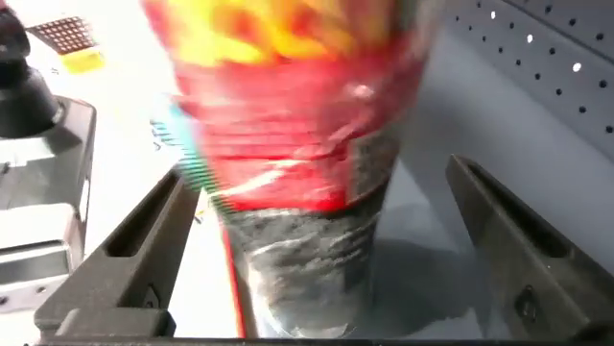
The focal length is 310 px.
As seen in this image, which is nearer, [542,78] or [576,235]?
[576,235]

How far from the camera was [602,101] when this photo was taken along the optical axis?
0.819ft

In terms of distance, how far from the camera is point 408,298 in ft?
0.671

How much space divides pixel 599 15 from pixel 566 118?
0.268 ft

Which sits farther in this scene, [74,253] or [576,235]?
[74,253]

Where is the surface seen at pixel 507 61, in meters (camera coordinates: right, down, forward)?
(0.209, -0.116, 0.324)

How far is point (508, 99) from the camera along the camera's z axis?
0.318 meters

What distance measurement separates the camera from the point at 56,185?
0.380 metres

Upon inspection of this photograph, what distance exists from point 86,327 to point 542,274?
9.8 cm

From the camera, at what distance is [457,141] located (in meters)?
0.287

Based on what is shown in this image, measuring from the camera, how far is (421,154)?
11.06 inches

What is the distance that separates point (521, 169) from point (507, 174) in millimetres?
14

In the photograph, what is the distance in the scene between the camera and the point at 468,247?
225 mm

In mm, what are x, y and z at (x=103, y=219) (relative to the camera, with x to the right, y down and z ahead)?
(-269, 63, 412)

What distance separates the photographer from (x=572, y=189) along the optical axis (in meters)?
0.249

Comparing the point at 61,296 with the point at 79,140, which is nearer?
the point at 61,296

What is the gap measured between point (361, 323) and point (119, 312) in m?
0.165
